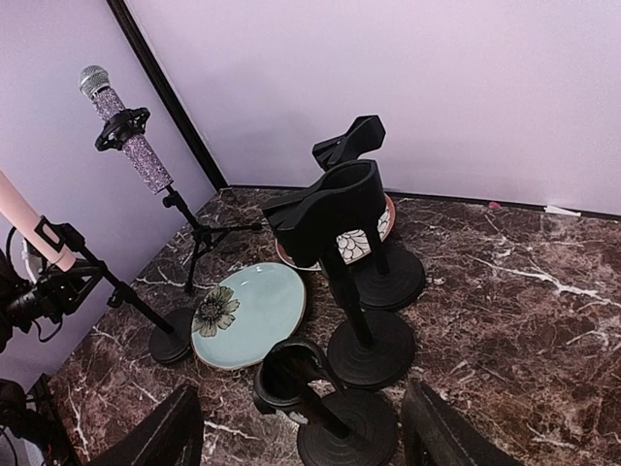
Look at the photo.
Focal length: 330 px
The distance between the lens and the surface at column 503, row 299 is 36.1 cm.
Of the surface at column 431, row 332 and the surface at column 71, row 381, the shallower in depth is the surface at column 431, row 332.
Given the surface at column 505, row 87 and the surface at column 28, row 345, the farther one from the lens is the surface at column 28, row 345.
Measured in 3D, the distance from the surface at column 71, row 381 to the surface at column 28, row 345 is 16.8 cm.
